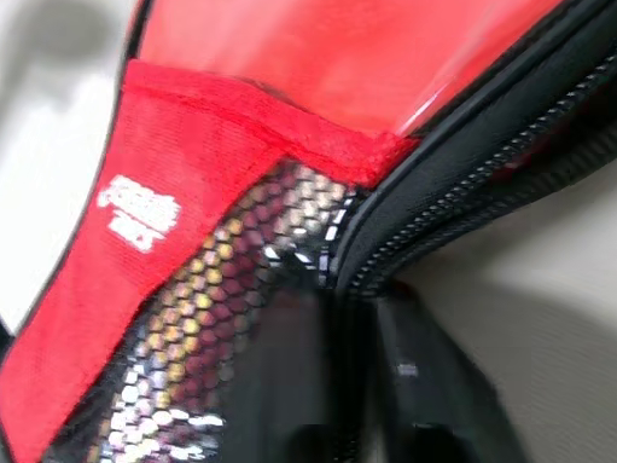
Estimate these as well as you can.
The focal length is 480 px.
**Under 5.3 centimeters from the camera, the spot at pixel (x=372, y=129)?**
no

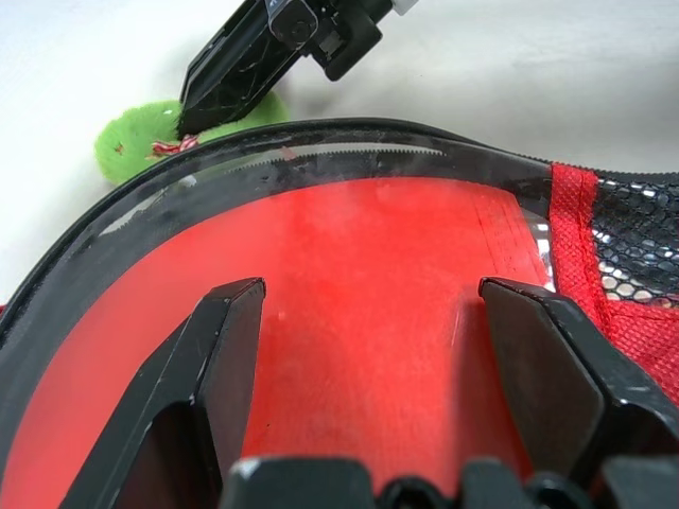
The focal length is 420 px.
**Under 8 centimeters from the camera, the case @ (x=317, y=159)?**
no

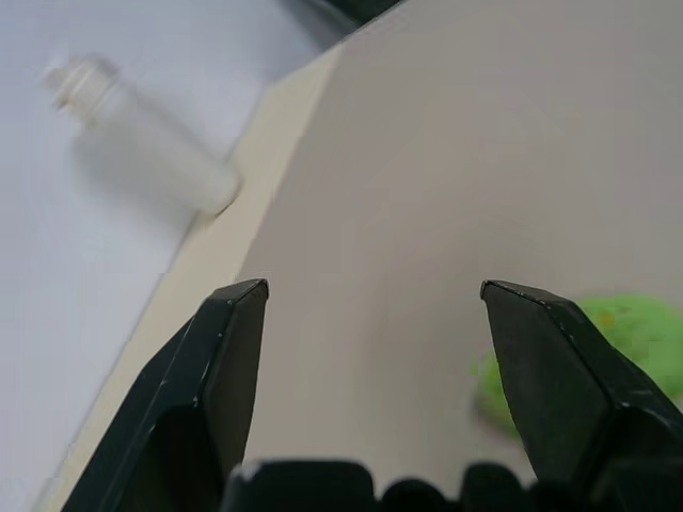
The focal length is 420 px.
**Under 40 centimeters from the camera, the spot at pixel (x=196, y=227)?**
no

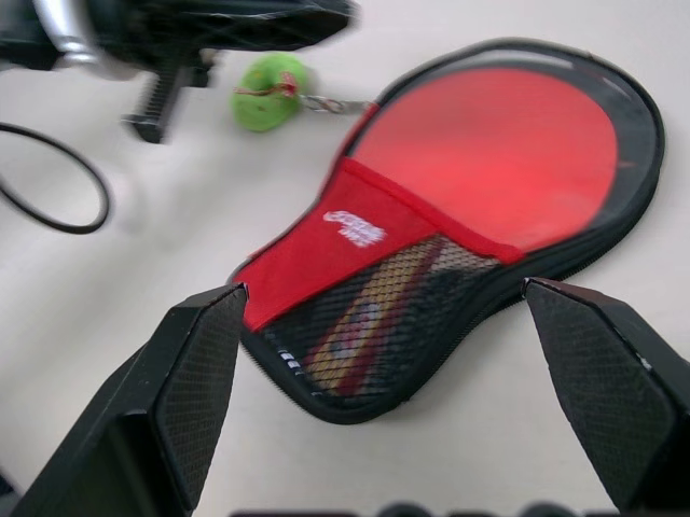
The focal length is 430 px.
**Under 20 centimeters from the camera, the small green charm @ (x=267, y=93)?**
no

